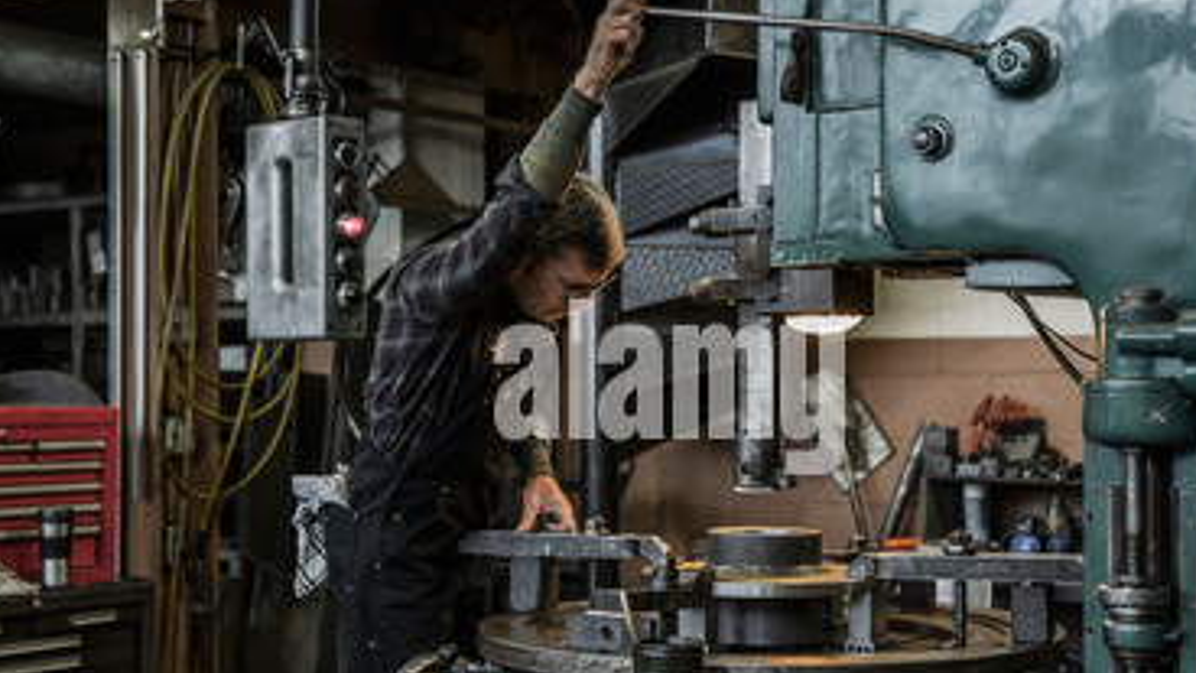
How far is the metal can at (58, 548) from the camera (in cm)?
327.1
